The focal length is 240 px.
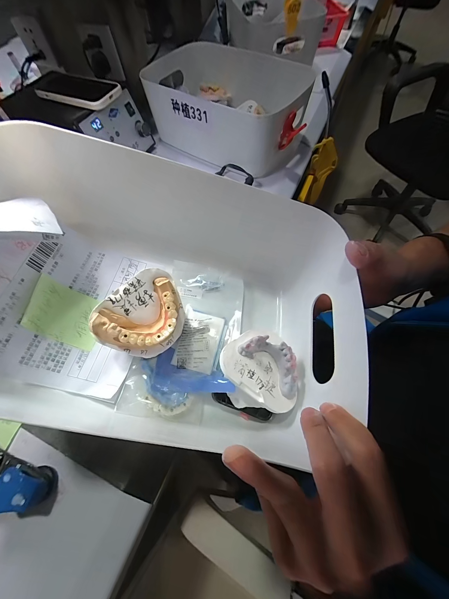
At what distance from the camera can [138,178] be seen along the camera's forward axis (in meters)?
0.218

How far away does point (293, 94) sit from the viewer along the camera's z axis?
0.567m

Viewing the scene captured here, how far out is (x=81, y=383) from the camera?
22.2 cm

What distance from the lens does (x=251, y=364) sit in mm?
223

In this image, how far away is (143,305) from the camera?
0.213m

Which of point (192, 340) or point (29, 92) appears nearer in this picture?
point (192, 340)

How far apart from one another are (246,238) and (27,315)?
0.223 meters

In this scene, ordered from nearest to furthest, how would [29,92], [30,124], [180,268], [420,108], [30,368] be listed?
[30,124], [30,368], [180,268], [29,92], [420,108]

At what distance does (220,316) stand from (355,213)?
1813mm

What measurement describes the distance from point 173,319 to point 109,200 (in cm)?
14.5

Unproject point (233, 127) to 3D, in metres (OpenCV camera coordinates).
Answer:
(0.016, -0.301, 0.418)

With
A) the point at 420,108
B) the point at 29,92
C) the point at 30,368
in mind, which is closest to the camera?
the point at 30,368

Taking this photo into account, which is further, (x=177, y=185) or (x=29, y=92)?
(x=29, y=92)

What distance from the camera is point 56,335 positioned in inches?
9.03

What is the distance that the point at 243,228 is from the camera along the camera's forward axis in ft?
0.825

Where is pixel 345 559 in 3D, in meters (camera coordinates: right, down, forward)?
(0.064, 0.137, 0.126)

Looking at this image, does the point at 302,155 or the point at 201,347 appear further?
the point at 302,155

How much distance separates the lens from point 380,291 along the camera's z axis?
0.251 meters

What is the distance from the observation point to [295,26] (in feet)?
2.244

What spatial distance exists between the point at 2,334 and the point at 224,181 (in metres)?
0.224

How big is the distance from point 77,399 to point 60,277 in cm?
12.0

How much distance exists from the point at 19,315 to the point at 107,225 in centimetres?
12.6

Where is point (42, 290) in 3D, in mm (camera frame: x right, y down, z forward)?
(-174, -9, 228)
